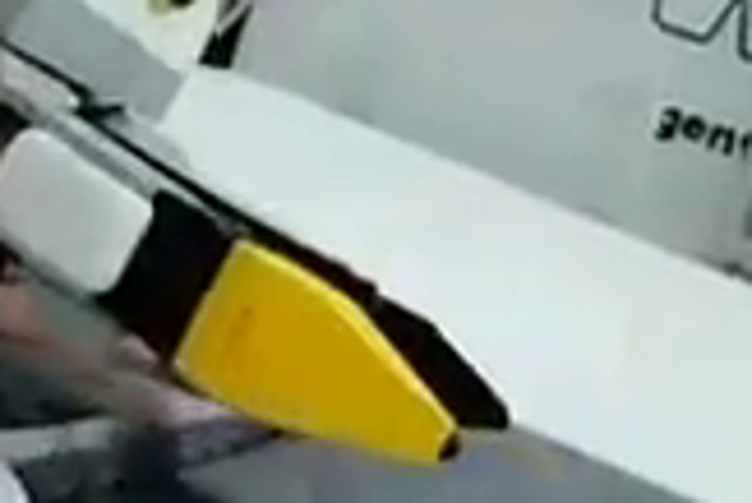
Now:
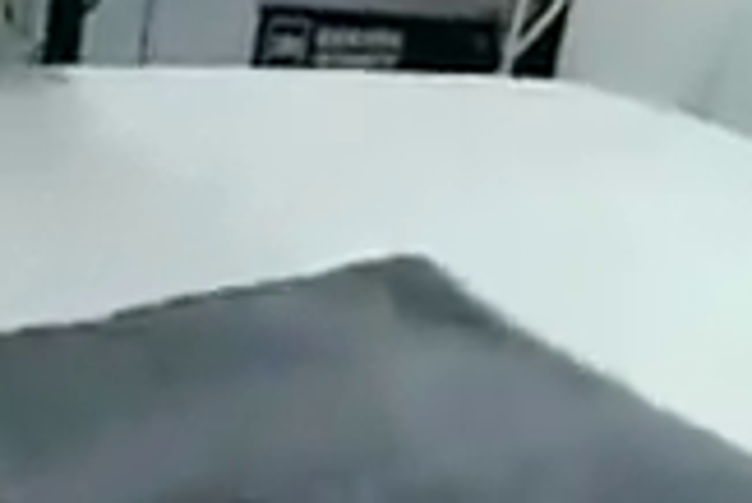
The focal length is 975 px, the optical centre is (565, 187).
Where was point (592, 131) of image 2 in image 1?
[249, 108]
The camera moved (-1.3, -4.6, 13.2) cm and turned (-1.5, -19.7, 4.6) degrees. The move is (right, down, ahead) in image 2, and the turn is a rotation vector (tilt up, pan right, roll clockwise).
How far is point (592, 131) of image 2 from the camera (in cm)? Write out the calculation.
Same point in image 1: (249, 108)
Lens distortion: too large to triangulate
Depth by eye ≈ 93.0 cm
